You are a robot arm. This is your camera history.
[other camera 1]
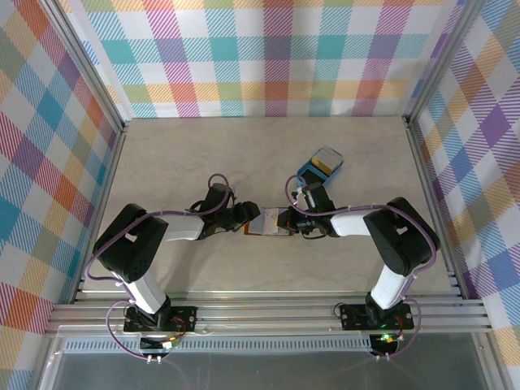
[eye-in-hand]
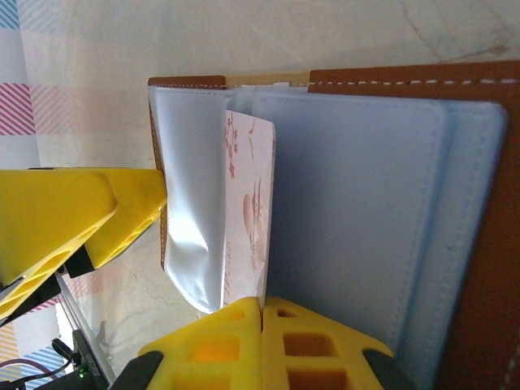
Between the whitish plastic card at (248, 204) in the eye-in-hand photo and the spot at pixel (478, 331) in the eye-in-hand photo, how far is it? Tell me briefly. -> Best guess: 2.5 in.
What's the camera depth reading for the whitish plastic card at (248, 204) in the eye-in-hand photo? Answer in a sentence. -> I'd estimate 3.9 in.
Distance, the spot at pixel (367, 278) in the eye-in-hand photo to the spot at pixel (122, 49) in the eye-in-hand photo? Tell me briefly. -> roughly 7.5 in
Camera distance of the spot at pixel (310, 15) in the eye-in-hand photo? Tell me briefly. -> Somewhere near 3.5 in.
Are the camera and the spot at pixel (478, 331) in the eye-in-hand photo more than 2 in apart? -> yes
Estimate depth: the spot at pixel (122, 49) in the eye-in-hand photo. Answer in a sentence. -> I'd say 7.5 in.
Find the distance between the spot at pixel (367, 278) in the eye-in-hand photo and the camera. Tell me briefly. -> 3.0 in.
